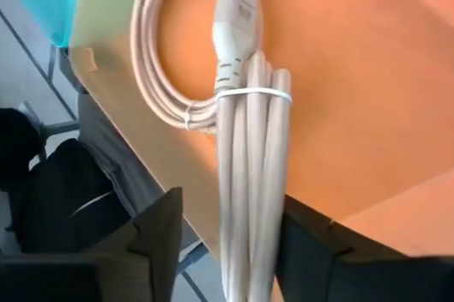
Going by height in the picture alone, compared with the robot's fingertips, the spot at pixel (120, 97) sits higher.
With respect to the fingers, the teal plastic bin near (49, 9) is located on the left.
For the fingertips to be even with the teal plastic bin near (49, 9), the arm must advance 195 mm.
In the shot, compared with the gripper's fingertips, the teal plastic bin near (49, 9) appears higher.
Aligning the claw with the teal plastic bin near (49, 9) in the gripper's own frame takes 147 mm left and 88 mm up.
